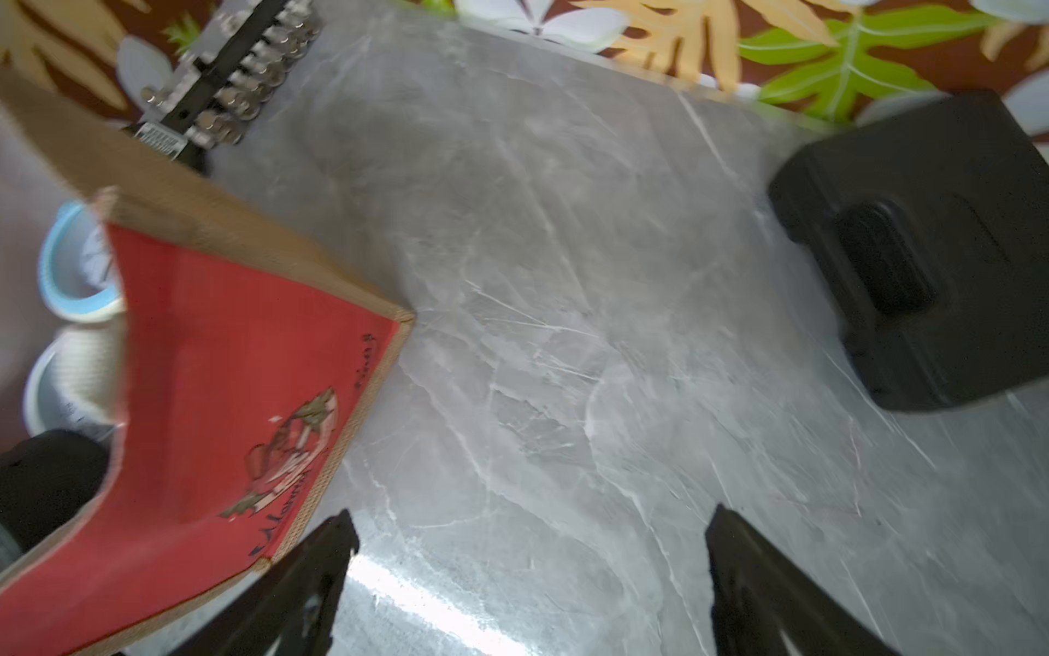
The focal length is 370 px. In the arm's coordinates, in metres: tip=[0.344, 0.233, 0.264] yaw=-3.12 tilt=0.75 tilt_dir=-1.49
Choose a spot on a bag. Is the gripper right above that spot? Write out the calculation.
Bag: pixel (228, 351)
Going straight down, the gripper lands at: (540, 469)
Gap right in the picture ≈ -0.158 m
Gap up in the picture ≈ 0.063 m
Picture right, in the arm's axes = (cos(yaw), sin(yaw)) = (cos(-3.12), sin(-3.12)) = (-1.000, -0.022)
Picture up, in the arm's axes = (-sin(yaw), cos(yaw)) = (0.022, -1.000)
Move = gap right × picture right + gap up × picture up = -0.158 × (-1.000, -0.022) + 0.063 × (0.022, -1.000) = (0.159, -0.060) m
New position = tip + move = (0.344, 0.233) + (0.159, -0.060) = (0.503, 0.173) m
Distance to move = √(0.159² + (-0.060)²) = 0.170 m
Lined up (within 0.02 m)? 0.170 ≥ 0.02, so no
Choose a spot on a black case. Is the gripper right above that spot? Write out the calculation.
Black case: pixel (918, 256)
Going straight down, the gripper lands at: (540, 469)
Gap right in the picture ≈ 0.312 m
Gap up in the picture ≈ 0.159 m
Picture right, in the arm's axes = (cos(yaw), sin(yaw)) = (cos(-3.12), sin(-3.12)) = (-1.000, -0.022)
Picture up, in the arm's axes = (-sin(yaw), cos(yaw)) = (0.022, -1.000)
Move = gap right × picture right + gap up × picture up = 0.312 × (-1.000, -0.022) + 0.159 × (0.022, -1.000) = (-0.309, -0.166) m
New position = tip + move = (0.344, 0.233) + (-0.309, -0.166) = (0.035, 0.067) m
Distance to move = √((-0.309)² + (-0.166)²) = 0.351 m
Lined up (within 0.02 m)? 0.351 ≥ 0.02, so no
